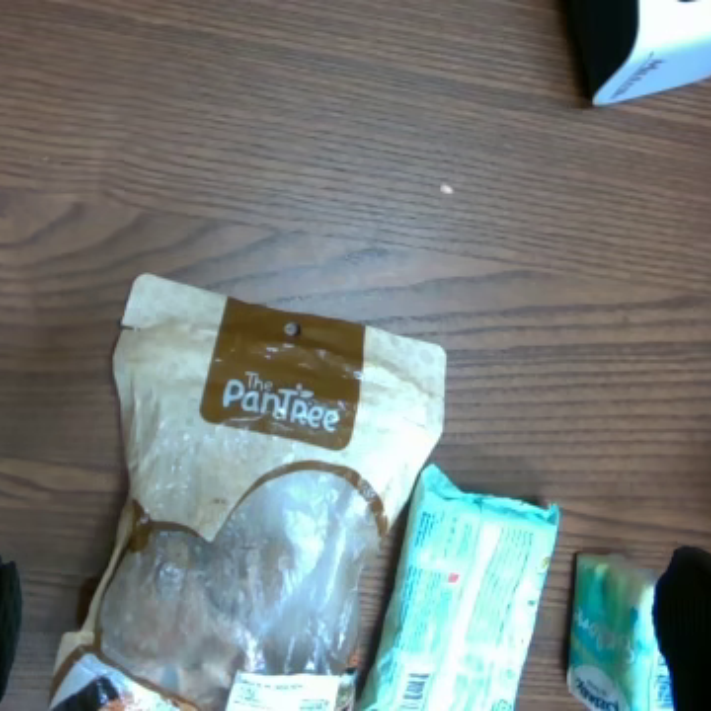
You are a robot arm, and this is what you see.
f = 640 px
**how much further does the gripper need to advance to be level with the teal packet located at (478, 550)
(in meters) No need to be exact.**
about 0.16 m

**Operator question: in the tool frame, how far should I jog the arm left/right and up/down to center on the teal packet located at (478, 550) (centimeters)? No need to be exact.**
right by 8 cm, then down by 14 cm

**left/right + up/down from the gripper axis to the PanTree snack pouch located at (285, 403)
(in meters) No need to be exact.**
left by 0.01 m, then down by 0.07 m

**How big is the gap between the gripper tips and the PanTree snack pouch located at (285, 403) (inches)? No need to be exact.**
about 8 in

